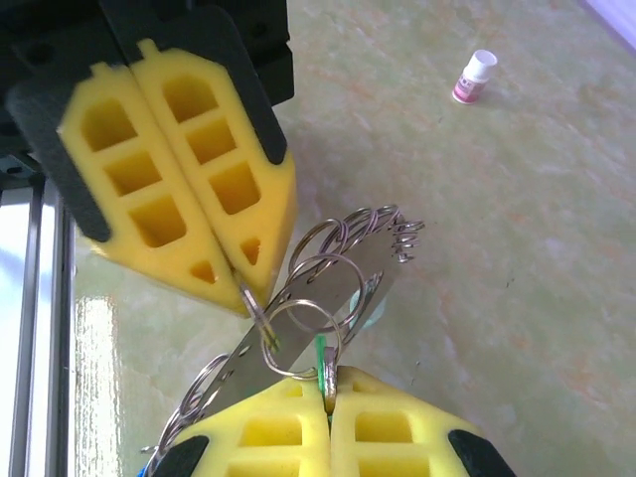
Compute the depth of the small white vial in camera coordinates. Answer in millimetres.

412

To grasp the small white vial, what opening width is needed? Answer in millimetres.

27

